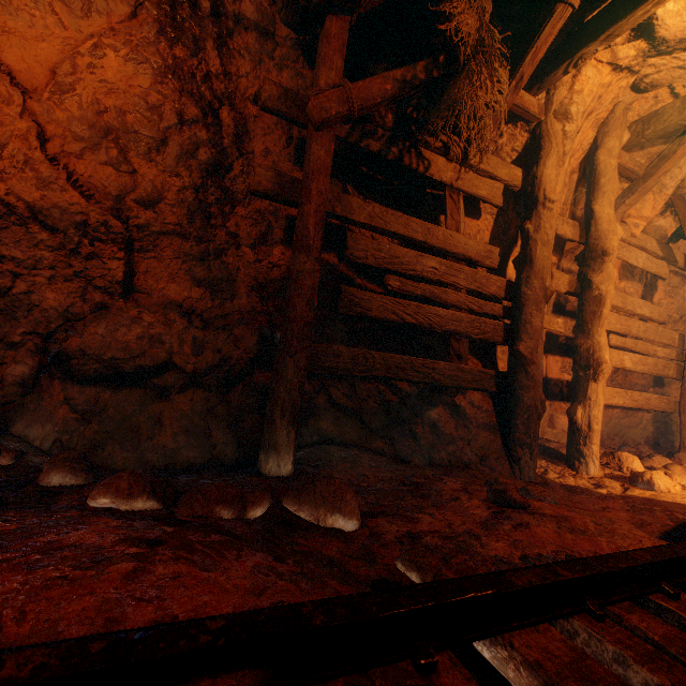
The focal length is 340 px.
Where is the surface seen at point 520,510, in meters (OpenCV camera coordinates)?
(1.10, 1.04, 2.12)

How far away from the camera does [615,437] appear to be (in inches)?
236

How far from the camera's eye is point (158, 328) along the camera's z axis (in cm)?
278

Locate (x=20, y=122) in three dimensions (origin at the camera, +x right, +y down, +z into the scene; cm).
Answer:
(-224, -153, 238)

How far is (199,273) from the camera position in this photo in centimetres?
292

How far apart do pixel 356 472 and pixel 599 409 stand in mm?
3081

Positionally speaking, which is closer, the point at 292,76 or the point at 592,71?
the point at 292,76

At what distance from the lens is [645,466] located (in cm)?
479

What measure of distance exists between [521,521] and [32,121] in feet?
13.5

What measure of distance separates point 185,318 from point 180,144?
4.71 feet

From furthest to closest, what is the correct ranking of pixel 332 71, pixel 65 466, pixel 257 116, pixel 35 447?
pixel 257 116
pixel 332 71
pixel 35 447
pixel 65 466

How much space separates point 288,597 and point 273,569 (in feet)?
0.57

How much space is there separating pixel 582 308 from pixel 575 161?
1.94 meters

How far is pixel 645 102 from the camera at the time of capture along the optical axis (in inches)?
164

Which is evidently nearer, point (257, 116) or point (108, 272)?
point (108, 272)

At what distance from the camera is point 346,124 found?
2799 mm

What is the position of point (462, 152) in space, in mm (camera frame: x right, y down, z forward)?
(1240, -1974, 3559)

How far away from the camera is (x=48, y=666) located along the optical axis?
0.60m

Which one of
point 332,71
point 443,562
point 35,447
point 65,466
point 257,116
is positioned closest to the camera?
point 443,562

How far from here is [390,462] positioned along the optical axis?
11.4ft

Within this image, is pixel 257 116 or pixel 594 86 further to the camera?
pixel 594 86

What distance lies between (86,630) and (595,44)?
508cm

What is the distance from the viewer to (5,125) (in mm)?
2367
